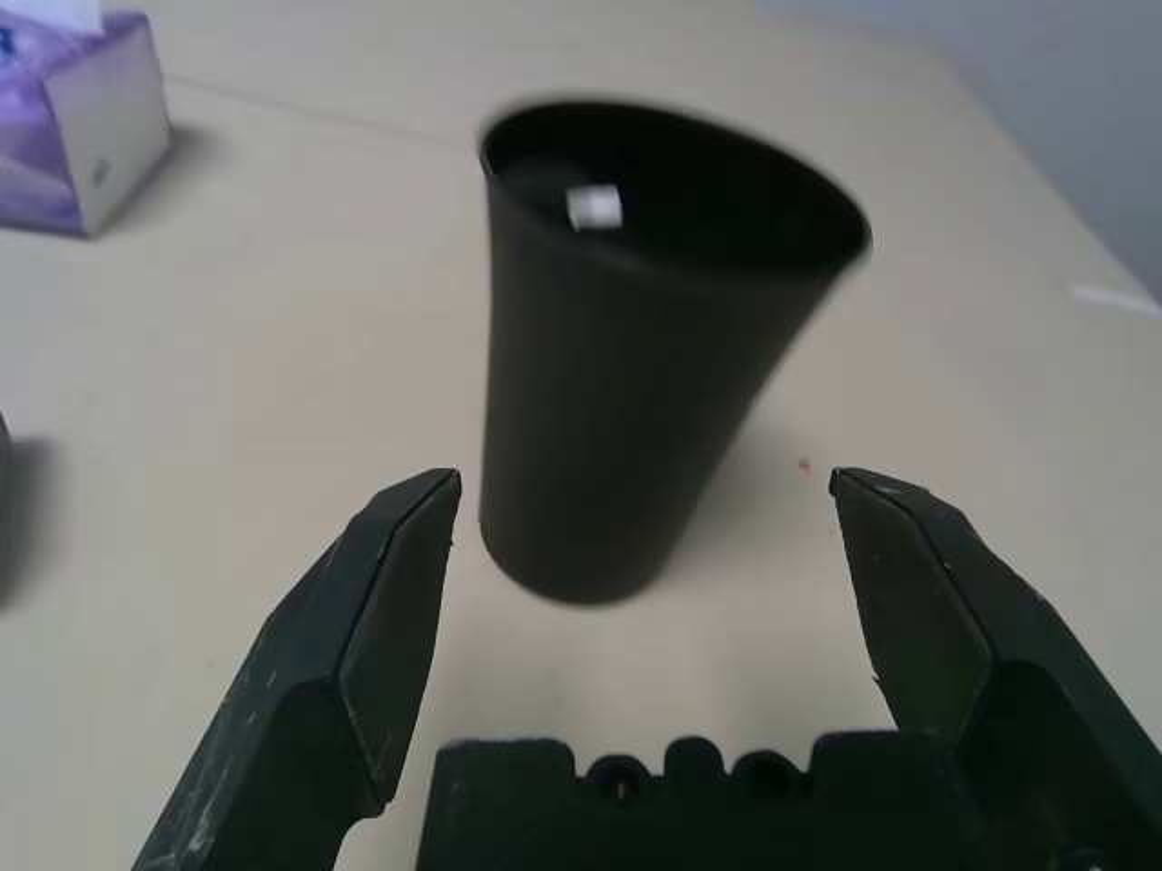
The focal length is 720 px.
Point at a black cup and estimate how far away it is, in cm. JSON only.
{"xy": [636, 347], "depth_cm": 13.3}
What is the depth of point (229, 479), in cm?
21.0
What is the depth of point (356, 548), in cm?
9.7
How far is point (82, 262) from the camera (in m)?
0.270
